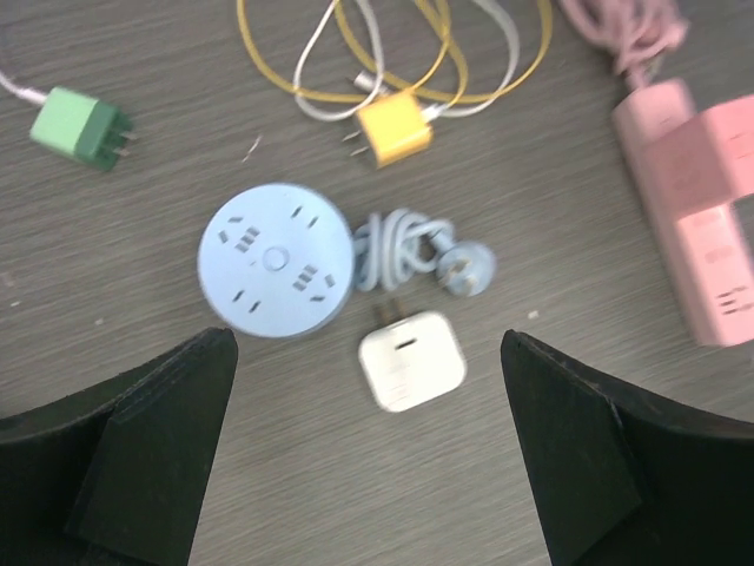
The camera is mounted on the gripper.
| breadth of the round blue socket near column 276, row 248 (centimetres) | 10.0 |
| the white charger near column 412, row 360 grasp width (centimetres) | 6.6 |
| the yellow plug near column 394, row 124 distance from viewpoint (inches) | 12.7 |
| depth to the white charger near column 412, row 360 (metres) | 0.313 |
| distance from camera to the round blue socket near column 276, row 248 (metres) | 0.297 |
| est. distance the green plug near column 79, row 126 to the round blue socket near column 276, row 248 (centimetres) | 15.2 |
